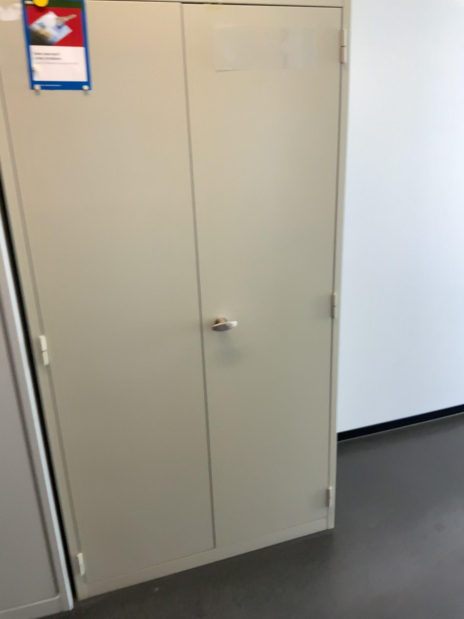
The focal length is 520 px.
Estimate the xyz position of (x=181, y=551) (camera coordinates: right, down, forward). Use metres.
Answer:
(-0.18, 0.92, 1.91)

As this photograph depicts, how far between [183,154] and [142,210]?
0.20 metres

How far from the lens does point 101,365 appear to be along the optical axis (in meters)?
1.59

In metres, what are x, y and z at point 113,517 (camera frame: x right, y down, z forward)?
(-0.40, 0.73, 1.77)

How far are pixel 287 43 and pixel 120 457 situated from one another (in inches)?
53.9

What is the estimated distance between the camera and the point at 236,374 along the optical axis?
1756 millimetres

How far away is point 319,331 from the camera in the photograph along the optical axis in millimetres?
1801

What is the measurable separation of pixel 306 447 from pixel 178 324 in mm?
712

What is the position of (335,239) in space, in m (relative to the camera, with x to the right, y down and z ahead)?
(0.34, -0.21, 1.70)

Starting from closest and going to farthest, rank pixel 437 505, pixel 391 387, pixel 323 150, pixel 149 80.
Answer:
pixel 149 80 → pixel 323 150 → pixel 437 505 → pixel 391 387

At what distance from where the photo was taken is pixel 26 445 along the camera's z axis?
1.56m

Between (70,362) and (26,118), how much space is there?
0.69m

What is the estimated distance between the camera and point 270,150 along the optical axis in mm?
1550

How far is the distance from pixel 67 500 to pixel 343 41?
5.50 feet

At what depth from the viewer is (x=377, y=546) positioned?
1.99m

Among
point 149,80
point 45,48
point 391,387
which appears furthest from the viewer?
point 391,387

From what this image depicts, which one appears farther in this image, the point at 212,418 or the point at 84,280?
the point at 212,418

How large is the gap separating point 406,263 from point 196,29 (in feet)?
4.95

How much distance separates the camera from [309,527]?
6.74 ft

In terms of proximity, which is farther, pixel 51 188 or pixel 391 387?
pixel 391 387

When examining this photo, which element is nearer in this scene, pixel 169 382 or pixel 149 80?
pixel 149 80

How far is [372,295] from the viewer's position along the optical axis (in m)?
2.44

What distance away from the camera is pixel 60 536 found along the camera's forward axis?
1720 millimetres
